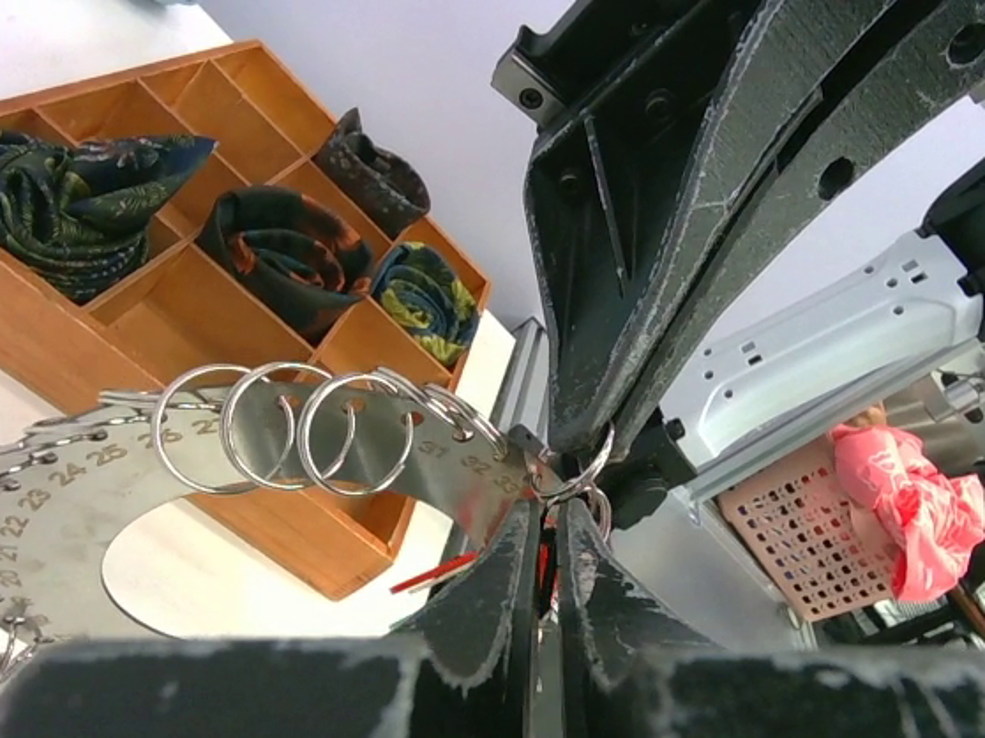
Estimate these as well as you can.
Where's the wooden tray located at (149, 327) relative to the claw, left or right?
left
What is the distance between the camera and the wooden tray? [centimeters] Just the number.
35.3
